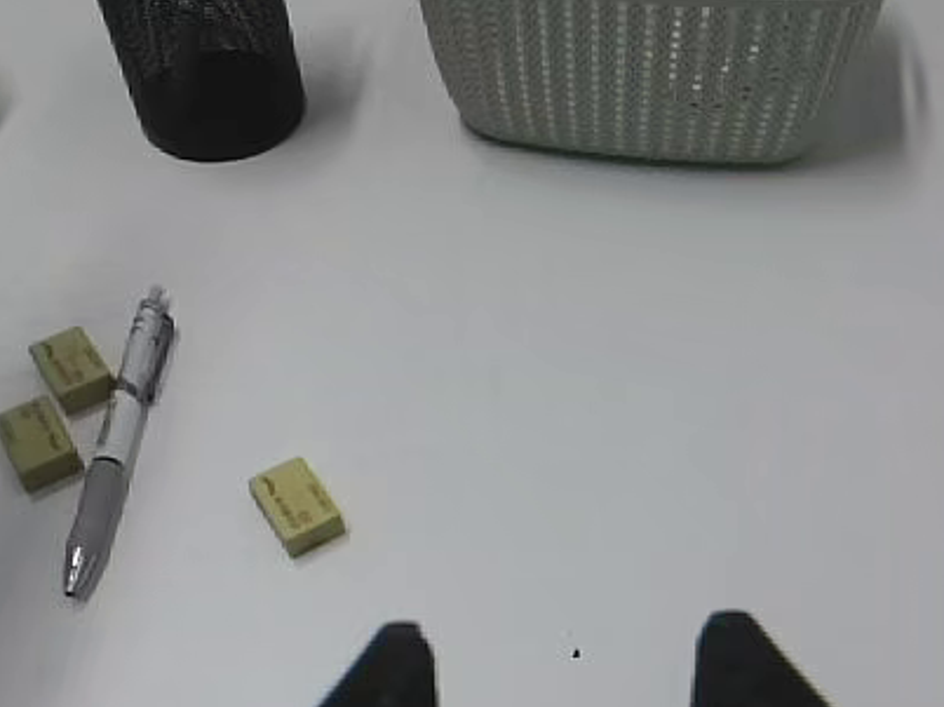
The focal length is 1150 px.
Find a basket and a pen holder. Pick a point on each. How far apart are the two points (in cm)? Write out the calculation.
Basket: pixel (646, 57), depth ≈ 46.4 cm
Pen holder: pixel (196, 48), depth ≈ 48.0 cm
Gap across the image ≈ 18.6 cm
Depth gap = 48.0 - 46.4 = 1.6 cm
Distance = √(gap across the image² + depth gap²) = √(18.6² + 1.6²) = 18.7 cm
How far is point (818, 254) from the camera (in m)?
0.483
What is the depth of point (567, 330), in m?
0.456
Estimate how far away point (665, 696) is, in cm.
35.9
